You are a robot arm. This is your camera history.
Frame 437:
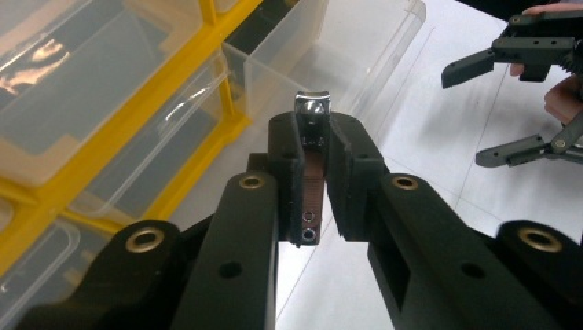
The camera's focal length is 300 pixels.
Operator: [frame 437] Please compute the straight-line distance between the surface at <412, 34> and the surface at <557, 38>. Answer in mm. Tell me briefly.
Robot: Around 113 mm, point to point.
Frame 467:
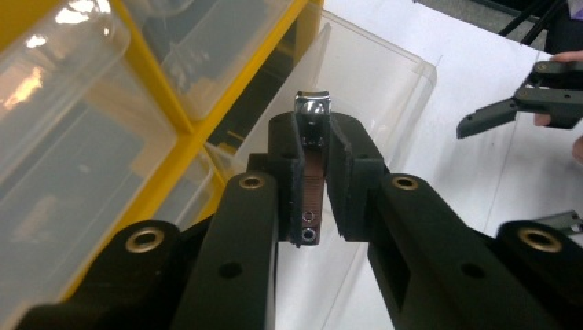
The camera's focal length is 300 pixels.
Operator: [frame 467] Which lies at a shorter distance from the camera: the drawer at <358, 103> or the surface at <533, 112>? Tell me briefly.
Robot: The surface at <533, 112>, it seems.
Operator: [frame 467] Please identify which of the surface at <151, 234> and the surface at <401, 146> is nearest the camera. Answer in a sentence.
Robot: The surface at <151, 234> is closer.
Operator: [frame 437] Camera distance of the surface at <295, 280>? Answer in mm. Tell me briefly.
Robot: About 232 mm from the camera.
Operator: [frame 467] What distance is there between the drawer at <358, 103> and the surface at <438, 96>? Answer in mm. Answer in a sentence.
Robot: I'd say 88 mm.
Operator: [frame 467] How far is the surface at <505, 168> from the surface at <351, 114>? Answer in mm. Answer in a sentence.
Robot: It's about 154 mm.
